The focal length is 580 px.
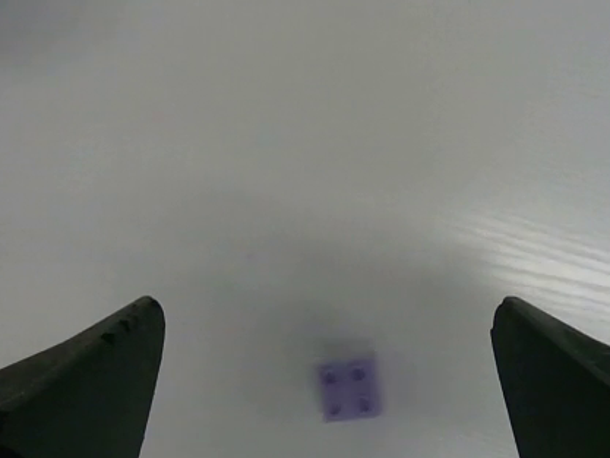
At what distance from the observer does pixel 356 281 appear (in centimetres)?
32.6

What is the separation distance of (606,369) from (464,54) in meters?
0.263

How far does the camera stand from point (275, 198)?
1.121ft

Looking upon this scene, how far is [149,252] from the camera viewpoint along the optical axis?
359 mm

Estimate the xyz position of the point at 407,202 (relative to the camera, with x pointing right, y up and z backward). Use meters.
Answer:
(0.057, 0.015, -0.321)

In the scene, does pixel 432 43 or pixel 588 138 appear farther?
pixel 432 43

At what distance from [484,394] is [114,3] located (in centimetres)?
33.4

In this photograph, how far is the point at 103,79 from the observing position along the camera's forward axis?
377mm

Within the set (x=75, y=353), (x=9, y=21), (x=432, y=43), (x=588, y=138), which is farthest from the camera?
(x=9, y=21)

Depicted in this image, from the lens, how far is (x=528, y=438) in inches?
4.68

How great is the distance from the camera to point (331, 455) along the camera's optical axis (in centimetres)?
32.3

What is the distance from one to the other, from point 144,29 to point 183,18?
0.028 m

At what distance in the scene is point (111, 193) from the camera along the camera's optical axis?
369mm

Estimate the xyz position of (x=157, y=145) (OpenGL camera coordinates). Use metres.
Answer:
(-0.093, 0.053, -0.363)

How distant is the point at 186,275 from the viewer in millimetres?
352

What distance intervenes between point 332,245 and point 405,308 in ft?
0.180

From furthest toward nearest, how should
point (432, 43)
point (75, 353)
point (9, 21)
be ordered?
point (9, 21), point (432, 43), point (75, 353)

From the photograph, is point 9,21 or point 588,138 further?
point 9,21

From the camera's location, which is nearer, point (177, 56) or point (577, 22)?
point (577, 22)

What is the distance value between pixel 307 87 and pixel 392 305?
13.8 centimetres

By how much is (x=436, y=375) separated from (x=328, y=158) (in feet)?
0.449

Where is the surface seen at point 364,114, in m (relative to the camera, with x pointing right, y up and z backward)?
(0.035, 0.067, -0.331)

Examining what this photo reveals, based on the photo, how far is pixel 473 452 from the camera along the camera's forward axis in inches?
11.97
